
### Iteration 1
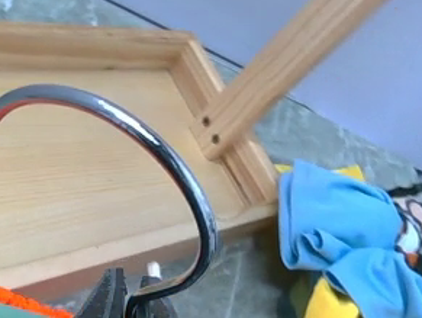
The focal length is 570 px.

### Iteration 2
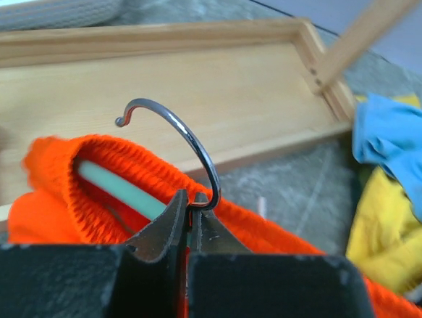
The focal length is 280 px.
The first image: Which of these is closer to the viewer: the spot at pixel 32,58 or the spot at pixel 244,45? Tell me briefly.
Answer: The spot at pixel 32,58, I think.
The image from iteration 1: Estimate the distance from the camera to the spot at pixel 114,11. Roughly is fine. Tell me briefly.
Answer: I'd estimate 69 cm.
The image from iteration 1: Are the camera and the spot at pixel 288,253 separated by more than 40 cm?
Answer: yes
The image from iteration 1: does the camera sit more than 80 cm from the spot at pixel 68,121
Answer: no
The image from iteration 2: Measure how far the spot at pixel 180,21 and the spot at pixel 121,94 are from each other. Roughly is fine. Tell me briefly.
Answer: My estimate is 20 cm.
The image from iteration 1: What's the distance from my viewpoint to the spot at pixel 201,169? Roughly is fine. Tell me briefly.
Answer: Looks like 60 cm.
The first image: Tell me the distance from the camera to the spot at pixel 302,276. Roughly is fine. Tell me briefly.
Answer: The spot at pixel 302,276 sits about 55 cm away.
